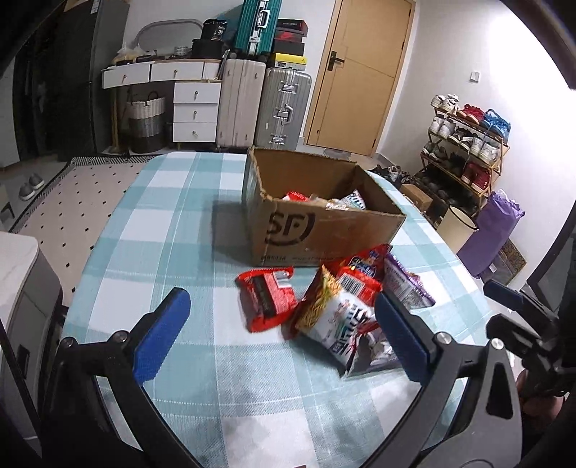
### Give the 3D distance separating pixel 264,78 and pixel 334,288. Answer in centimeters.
Approx. 173.9 centimeters

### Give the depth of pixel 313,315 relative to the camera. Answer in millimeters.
Approx. 217 millimeters

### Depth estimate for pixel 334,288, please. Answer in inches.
Approx. 9.0 inches

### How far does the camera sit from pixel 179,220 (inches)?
Approx. 13.7 inches

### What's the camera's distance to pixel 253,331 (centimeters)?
Approx. 23.1 centimeters

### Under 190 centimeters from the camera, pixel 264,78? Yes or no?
Yes

